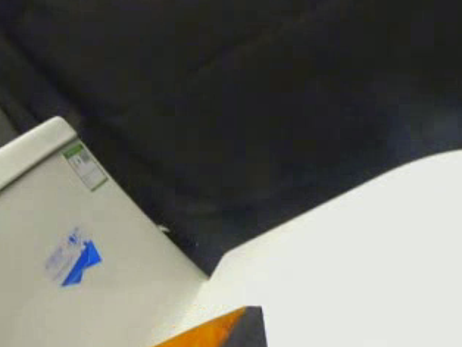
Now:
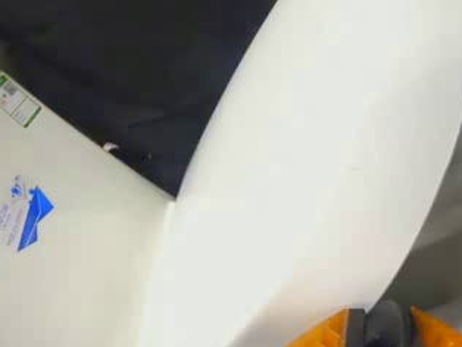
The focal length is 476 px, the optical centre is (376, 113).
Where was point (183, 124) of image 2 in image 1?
[231, 226]
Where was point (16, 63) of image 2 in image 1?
[92, 136]
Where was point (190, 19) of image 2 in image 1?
[253, 127]
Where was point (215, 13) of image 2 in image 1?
[276, 125]
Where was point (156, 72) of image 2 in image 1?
[214, 170]
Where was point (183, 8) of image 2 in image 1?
[247, 115]
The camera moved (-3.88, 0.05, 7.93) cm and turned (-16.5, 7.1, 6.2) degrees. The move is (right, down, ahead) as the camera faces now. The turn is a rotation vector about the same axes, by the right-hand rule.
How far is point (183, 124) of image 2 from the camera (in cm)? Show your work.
Same point in image 1: (231, 226)
Lens distortion: too large to triangulate
Depth by eye ≈ 132.6 cm
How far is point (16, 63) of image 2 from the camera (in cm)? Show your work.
Same point in image 1: (92, 136)
Lens distortion: too large to triangulate
Depth by eye ≈ 106.4 cm
